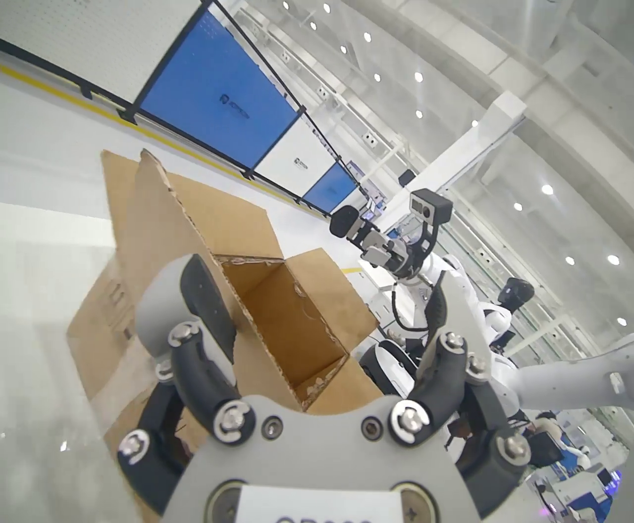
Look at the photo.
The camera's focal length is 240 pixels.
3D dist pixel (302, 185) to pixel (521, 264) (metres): 7.43
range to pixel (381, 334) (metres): 3.02
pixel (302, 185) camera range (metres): 4.11
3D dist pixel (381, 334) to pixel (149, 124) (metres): 3.34
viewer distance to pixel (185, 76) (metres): 1.84
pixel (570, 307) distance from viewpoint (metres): 6.67
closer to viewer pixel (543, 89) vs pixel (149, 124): pixel (149, 124)
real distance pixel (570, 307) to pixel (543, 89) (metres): 6.20
